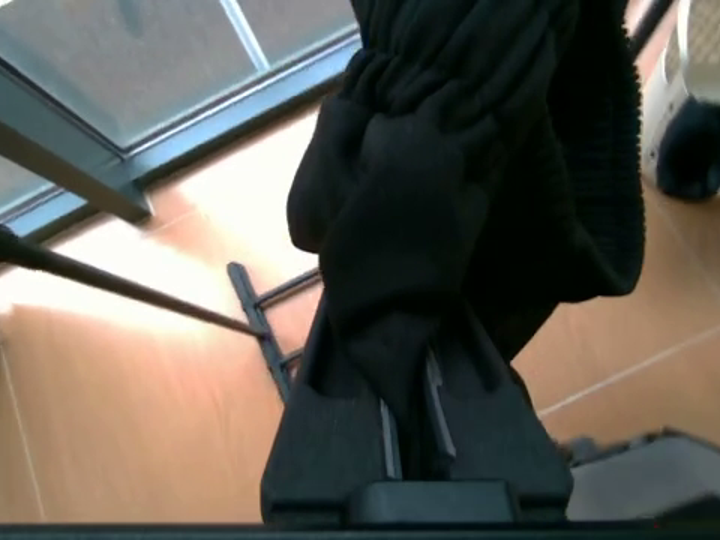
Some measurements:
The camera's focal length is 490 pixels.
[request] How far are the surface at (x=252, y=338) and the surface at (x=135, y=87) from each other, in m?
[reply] About 0.66 meters.
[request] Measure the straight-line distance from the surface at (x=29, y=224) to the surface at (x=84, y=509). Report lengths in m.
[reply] About 0.75 meters.
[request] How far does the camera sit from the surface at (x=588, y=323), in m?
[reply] About 1.14 meters.
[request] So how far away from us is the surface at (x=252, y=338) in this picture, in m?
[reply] About 1.22 meters.
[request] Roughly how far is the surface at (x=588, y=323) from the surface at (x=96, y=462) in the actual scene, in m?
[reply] About 1.25 meters.
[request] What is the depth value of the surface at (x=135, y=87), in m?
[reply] About 1.13 meters.
